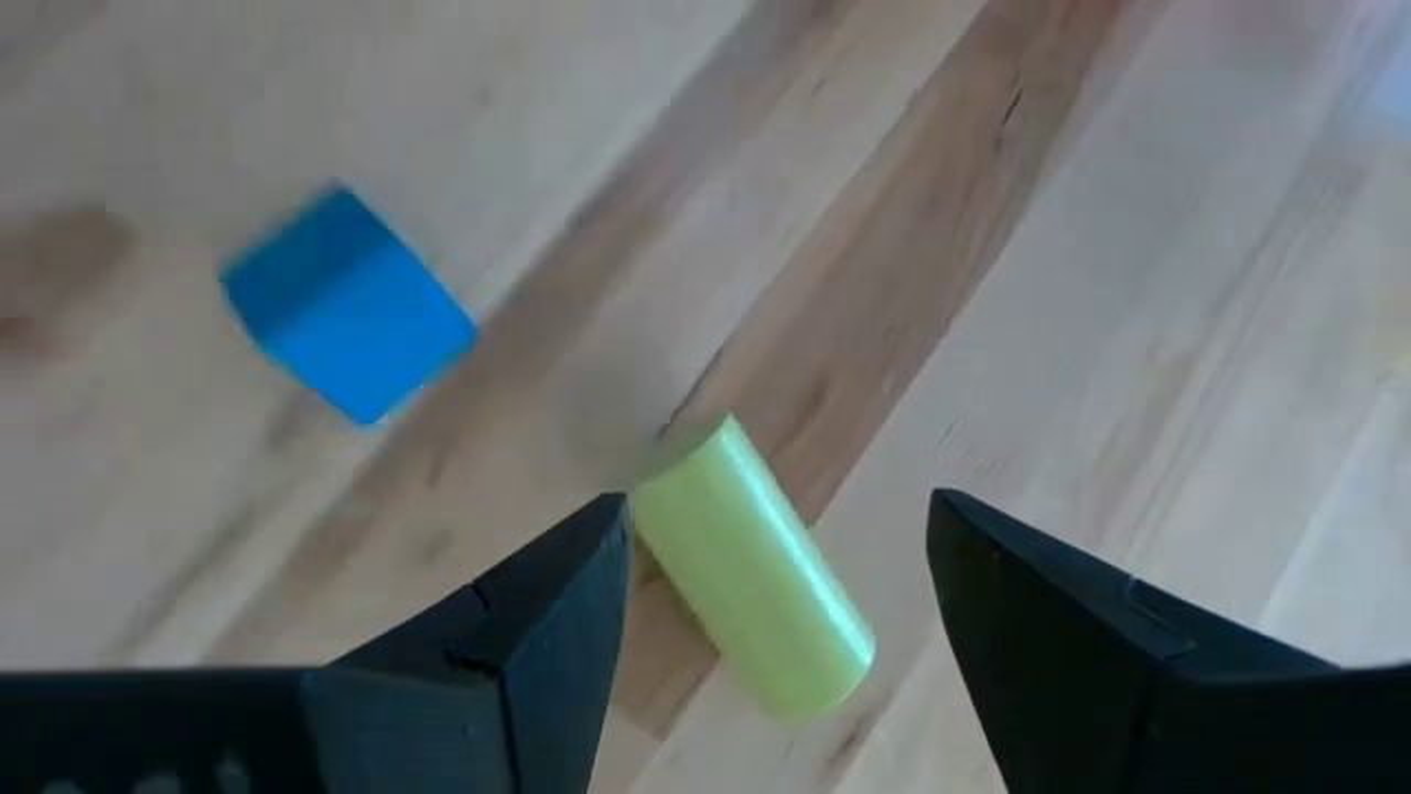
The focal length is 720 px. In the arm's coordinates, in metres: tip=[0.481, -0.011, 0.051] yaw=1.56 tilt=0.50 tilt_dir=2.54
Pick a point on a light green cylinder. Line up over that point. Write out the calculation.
Light green cylinder: pixel (750, 572)
Spot straight below the gripper: (725, 501)
Offset right in the picture ≈ 0.006 m
Offset up in the picture ≈ -0.014 m
Picture right, in the arm's axes = (cos(yaw), sin(yaw)) = (cos(1.56), sin(1.56)) = (0.011, 1.000)
Picture up, in the arm's axes = (-sin(yaw), cos(yaw)) = (-1.000, 0.011)
Move = offset right × picture right + offset up × picture up = 0.006 × (0.011, 1.000) + (-0.014) × (-1.000, 0.011) = (0.014, 0.006) m
Goal = tip + move = (0.481, -0.011) + (0.014, 0.006) = (0.495, -0.005) m
Length of the move = √(0.014² + 0.006²) = 0.015 m
Lined up already (within 0.02 m)? 0.015 < 0.02, so yes
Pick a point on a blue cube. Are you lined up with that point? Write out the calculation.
Blue cube: pixel (345, 303)
Spot straight below the gripper: (725, 501)
Offset right in the picture ≈ -0.069 m
Offset up in the picture ≈ 0.036 m
Picture right, in the arm's axes = (cos(yaw), sin(yaw)) = (cos(1.56), sin(1.56)) = (0.011, 1.000)
Picture up, in the arm's axes = (-sin(yaw), cos(yaw)) = (-1.000, 0.011)
Move = offset right × picture right + offset up × picture up = -0.069 × (0.011, 1.000) + 0.036 × (-1.000, 0.011) = (-0.037, -0.069) m
Goal = tip + move = (0.481, -0.011) + (-0.037, -0.069) = (0.444, -0.080) m
Length of the move = √((-0.037)² + (-0.069)²) = 0.078 m
Lined up (within 0.02 m)? 0.078 ≥ 0.02, so no
